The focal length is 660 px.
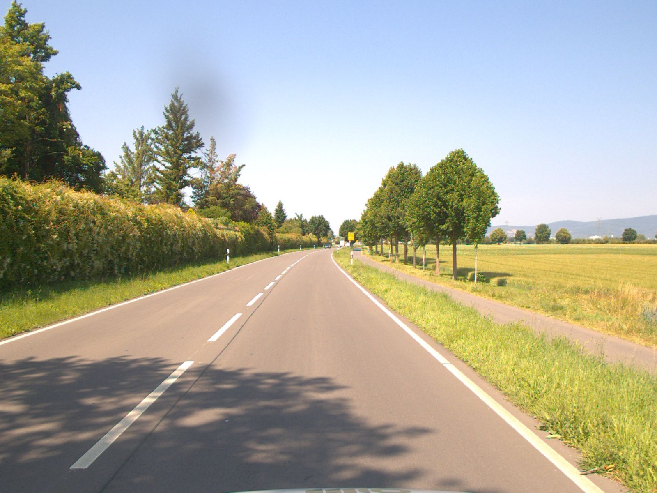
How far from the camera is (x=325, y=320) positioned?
1328 centimetres

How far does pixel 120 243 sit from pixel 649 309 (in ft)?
59.4

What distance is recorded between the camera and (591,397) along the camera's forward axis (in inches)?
232

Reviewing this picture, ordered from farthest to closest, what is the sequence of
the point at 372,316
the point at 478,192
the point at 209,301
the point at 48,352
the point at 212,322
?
the point at 478,192 > the point at 209,301 > the point at 372,316 > the point at 212,322 > the point at 48,352

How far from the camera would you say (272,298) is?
18543 mm

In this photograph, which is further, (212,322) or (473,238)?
(473,238)

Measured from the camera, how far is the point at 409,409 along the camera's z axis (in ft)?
20.6

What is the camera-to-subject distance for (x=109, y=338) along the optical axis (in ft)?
35.2

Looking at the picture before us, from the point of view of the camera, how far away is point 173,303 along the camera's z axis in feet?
55.9

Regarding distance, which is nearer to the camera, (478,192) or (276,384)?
(276,384)

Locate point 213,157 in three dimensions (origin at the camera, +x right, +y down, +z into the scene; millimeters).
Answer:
(-12570, -9263, 72090)

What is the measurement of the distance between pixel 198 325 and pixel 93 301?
494cm

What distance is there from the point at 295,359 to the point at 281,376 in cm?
109

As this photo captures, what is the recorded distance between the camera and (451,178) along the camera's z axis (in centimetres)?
4500

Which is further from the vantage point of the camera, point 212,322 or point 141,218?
point 141,218

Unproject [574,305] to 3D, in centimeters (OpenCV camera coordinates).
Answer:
(865, 197, 2339)

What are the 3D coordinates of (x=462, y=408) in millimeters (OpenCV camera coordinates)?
(1278, 1477, 6363)

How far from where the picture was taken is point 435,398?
6.77m

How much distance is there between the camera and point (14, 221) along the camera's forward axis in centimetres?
1639

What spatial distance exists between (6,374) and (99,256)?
15.2 metres

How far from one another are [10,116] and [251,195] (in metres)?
52.3

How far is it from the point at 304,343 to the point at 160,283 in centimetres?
1407

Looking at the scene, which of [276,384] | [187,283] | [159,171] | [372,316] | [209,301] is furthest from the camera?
[159,171]
